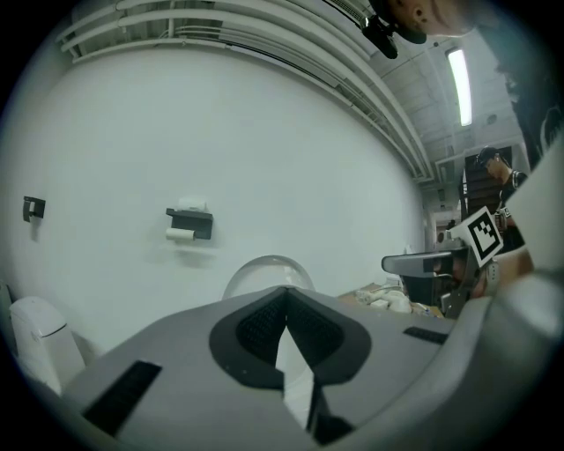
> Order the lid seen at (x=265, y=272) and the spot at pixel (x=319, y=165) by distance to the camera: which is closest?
The lid seen at (x=265, y=272)
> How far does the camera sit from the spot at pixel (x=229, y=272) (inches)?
21.2 inches
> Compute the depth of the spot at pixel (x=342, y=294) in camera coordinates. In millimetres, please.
843 millimetres
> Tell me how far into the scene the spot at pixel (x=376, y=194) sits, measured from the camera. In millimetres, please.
1193 millimetres
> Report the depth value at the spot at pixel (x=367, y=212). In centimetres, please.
105.6 centimetres
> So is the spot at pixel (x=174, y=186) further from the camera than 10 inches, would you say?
Yes
